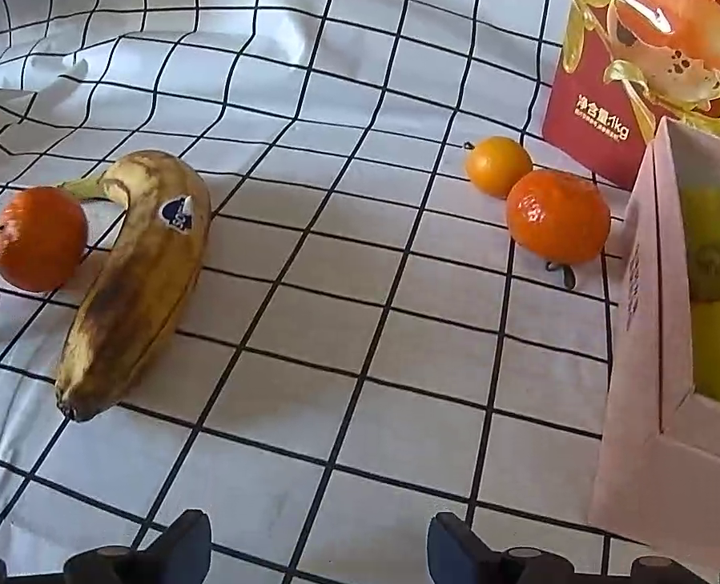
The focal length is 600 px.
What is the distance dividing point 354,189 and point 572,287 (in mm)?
121

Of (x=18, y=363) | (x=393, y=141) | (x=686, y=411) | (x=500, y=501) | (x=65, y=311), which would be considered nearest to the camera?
(x=686, y=411)

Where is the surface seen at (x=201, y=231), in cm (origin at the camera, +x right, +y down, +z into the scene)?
(-6.3, -2.5, 23.3)

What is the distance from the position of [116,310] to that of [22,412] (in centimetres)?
5.6

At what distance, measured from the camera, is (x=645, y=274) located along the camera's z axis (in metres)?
0.207

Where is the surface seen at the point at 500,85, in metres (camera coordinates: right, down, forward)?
(0.091, -0.135, 0.363)

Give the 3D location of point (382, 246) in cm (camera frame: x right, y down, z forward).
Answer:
(1.0, -2.1, 27.3)

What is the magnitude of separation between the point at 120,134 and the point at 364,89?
0.156m

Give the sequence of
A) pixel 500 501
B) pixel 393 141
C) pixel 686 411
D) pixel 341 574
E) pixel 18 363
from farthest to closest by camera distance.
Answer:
pixel 393 141 > pixel 18 363 > pixel 500 501 > pixel 341 574 > pixel 686 411

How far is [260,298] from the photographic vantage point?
0.795 feet

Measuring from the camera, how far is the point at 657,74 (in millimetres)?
282

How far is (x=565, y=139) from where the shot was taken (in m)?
0.357

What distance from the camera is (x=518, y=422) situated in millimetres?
203

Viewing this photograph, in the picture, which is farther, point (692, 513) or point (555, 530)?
point (555, 530)

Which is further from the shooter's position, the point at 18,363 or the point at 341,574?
the point at 18,363

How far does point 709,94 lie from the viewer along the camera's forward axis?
0.266m

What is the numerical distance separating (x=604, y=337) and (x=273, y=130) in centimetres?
22.7

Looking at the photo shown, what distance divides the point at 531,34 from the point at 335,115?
0.149 metres

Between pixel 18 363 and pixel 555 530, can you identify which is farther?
pixel 18 363

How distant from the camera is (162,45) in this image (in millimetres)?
362

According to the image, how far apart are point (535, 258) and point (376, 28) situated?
0.609ft

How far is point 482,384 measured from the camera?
214 millimetres

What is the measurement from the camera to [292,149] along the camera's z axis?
33.8 centimetres
